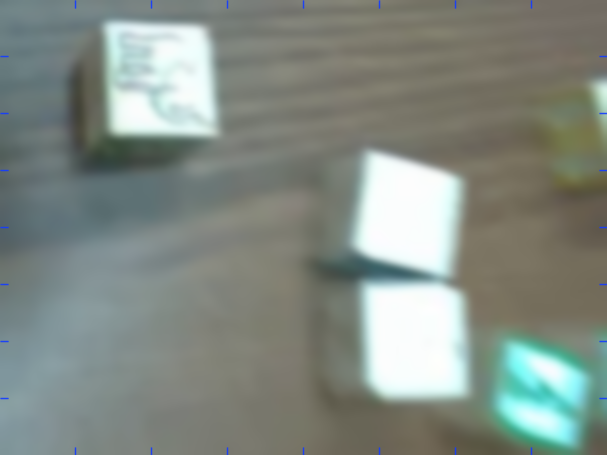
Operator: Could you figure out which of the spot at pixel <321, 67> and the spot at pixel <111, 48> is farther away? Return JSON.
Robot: {"value": "spot at pixel <321, 67>"}
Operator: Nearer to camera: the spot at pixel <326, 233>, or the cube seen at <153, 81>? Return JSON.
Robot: {"value": "cube seen at <153, 81>"}
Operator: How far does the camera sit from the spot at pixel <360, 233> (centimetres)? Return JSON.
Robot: {"value_cm": 26.0}
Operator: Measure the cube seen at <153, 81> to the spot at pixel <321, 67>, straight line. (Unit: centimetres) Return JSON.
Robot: {"value_cm": 7.6}
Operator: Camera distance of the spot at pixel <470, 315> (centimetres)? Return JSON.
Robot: {"value_cm": 31.1}
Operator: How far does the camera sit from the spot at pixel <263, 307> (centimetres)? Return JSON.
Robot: {"value_cm": 27.6}
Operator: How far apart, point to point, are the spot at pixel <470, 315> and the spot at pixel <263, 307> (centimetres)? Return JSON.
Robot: {"value_cm": 7.6}
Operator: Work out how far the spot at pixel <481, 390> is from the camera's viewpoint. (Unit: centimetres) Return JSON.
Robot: {"value_cm": 27.6}
